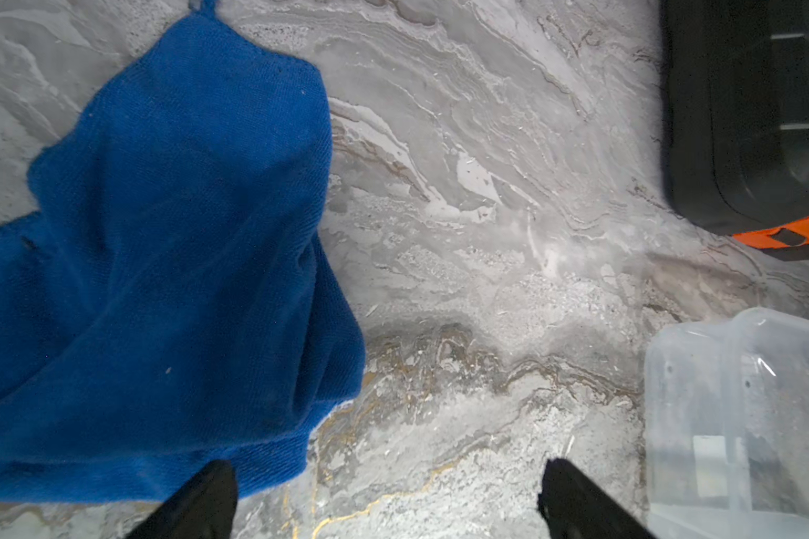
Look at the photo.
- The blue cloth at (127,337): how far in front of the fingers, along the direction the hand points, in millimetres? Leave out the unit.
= 52
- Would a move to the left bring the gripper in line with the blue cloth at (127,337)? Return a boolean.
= true
